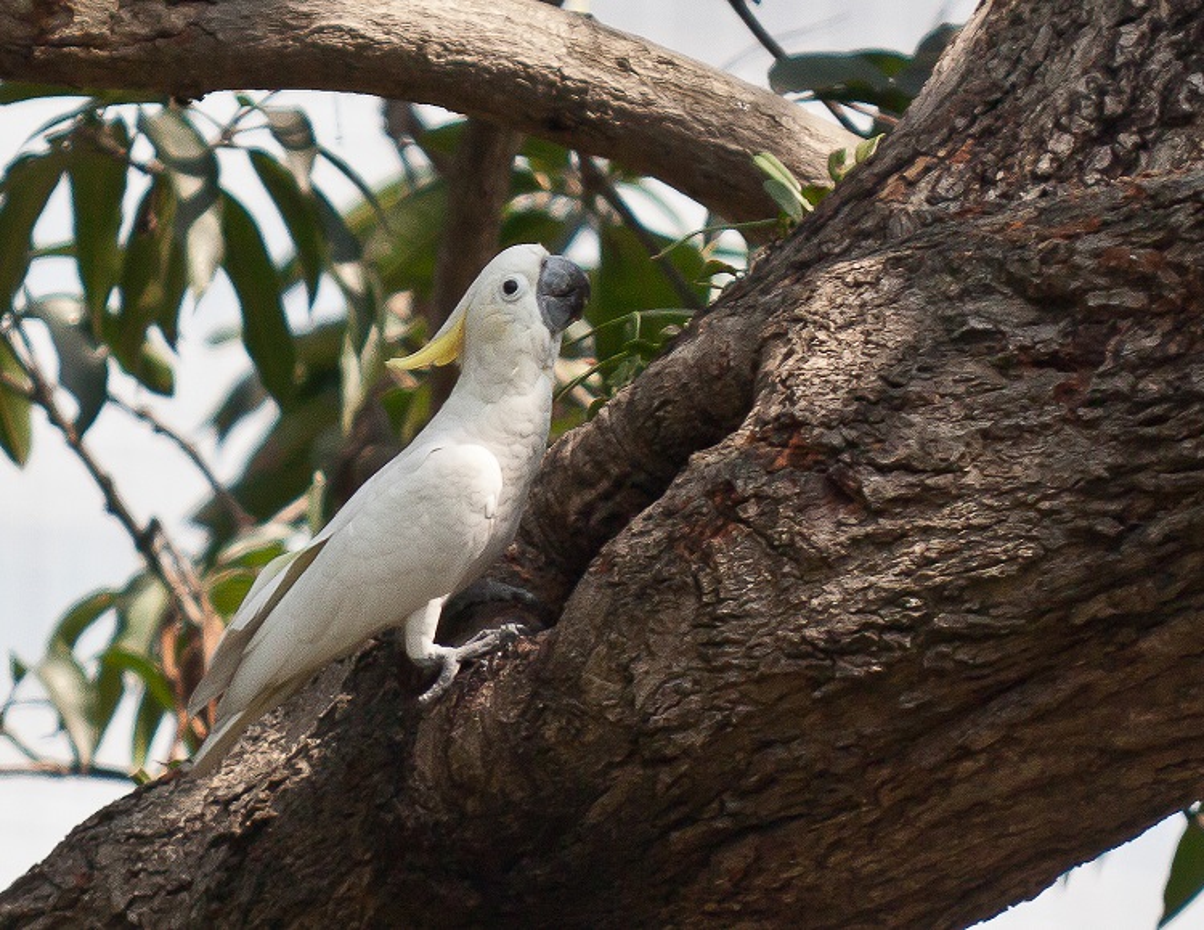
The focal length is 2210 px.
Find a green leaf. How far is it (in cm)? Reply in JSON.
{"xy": [259, 301], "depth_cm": 156.1}
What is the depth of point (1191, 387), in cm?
88.2
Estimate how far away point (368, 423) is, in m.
1.746
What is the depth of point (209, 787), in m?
1.099
